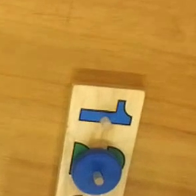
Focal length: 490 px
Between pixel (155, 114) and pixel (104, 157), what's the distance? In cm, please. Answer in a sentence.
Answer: My estimate is 5.1 cm.
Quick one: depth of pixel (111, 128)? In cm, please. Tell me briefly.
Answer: 39.1 cm.
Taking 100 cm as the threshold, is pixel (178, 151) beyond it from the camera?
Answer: Nope.
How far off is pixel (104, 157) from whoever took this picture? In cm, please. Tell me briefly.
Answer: Somewhere near 39.1 cm.
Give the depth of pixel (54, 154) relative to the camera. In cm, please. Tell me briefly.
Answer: Approximately 39.4 cm.
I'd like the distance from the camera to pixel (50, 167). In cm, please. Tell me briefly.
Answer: Close to 39.7 cm.
